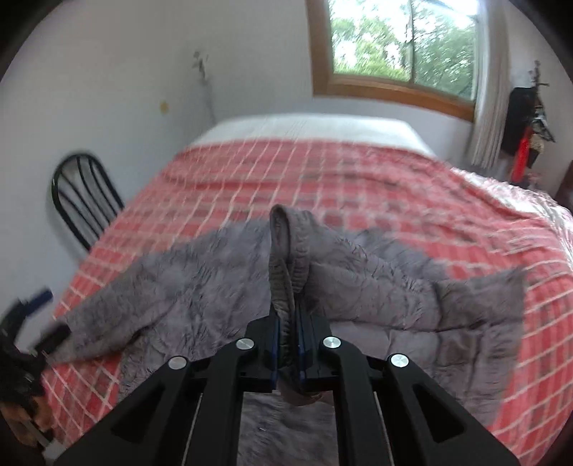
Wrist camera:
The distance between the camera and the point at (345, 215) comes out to 408 millimetres.
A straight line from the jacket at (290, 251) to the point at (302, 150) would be 596 millimetres long.
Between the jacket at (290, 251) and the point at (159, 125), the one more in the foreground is the jacket at (290, 251).
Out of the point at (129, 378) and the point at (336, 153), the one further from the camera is the point at (336, 153).
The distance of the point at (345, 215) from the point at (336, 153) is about 282 millimetres.
